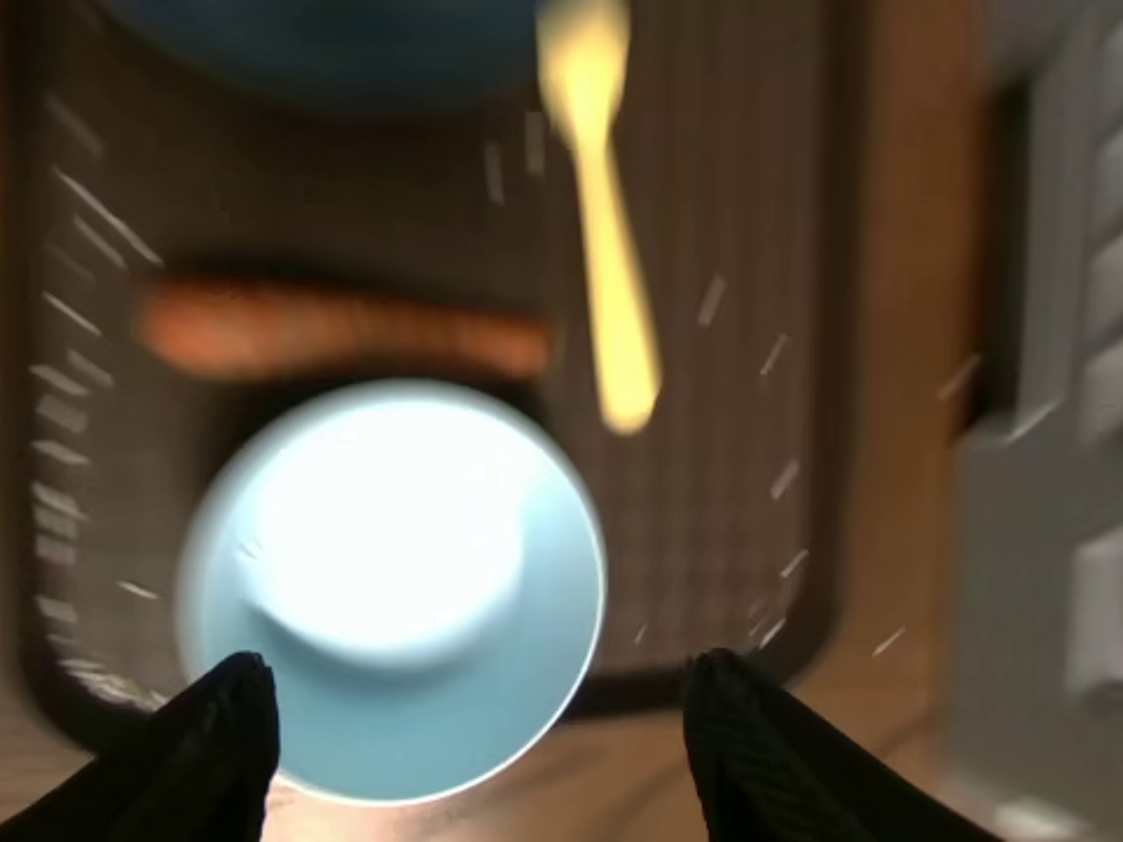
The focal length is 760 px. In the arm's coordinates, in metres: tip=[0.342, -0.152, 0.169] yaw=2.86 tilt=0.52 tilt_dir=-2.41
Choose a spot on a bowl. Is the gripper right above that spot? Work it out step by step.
Bowl: pixel (391, 564)
Where the gripper would land: (326, 515)
Gap right in the picture ≈ 0.022 m
Gap up in the picture ≈ -0.018 m
Picture right, in the arm's axes = (cos(yaw), sin(yaw)) = (cos(2.86), sin(2.86)) = (-0.961, 0.278)
Picture up, in the arm's axes = (-sin(yaw), cos(yaw)) = (-0.278, -0.961)
Move = gap right × picture right + gap up × picture up = 0.022 × (-0.961, 0.278) + (-0.018) × (-0.278, -0.961) = (-0.016, 0.023) m
Goal = tip + move = (0.342, -0.152) + (-0.016, 0.023) = (0.326, -0.129) m
Distance to move = √((-0.016)² + 0.023²) = 0.028 m
Lined up (within 0.02 m)? 0.028 ≥ 0.02, so no
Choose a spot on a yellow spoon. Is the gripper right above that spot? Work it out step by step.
Yellow spoon: pixel (574, 43)
Where the gripper would land: (326, 515)
Gap right in the picture ≈ 0.082 m
Gap up in the picture ≈ 0.162 m
Picture right, in the arm's axes = (cos(yaw), sin(yaw)) = (cos(2.86), sin(2.86)) = (-0.961, 0.278)
Picture up, in the arm's axes = (-sin(yaw), cos(yaw)) = (-0.278, -0.961)
Move = gap right × picture right + gap up × picture up = 0.082 × (-0.961, 0.278) + 0.162 × (-0.278, -0.961) = (-0.124, -0.133) m
Goal = tip + move = (0.342, -0.152) + (-0.124, -0.133) = (0.218, -0.285) m
Distance to move = √((-0.124)² + (-0.133)²) = 0.182 m
Lined up (within 0.02 m)? 0.182 ≥ 0.02, so no
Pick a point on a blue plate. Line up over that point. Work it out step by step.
Blue plate: pixel (398, 733)
Where the gripper would land: (326, 515)
Gap right in the picture ≈ 0.022 m
Gap up in the picture ≈ -0.071 m
Picture right, in the arm's axes = (cos(yaw), sin(yaw)) = (cos(2.86), sin(2.86)) = (-0.961, 0.278)
Picture up, in the arm's axes = (-sin(yaw), cos(yaw)) = (-0.278, -0.961)
Move = gap right × picture right + gap up × picture up = 0.022 × (-0.961, 0.278) + (-0.071) × (-0.278, -0.961) = (-0.001, 0.074) m
Goal = tip + move = (0.342, -0.152) + (-0.001, 0.074) = (0.341, -0.078) m
Distance to move = √((-0.001)² + 0.074²) = 0.074 m
Lined up before moving (within 0.02 m)? 0.074 ≥ 0.02, so no
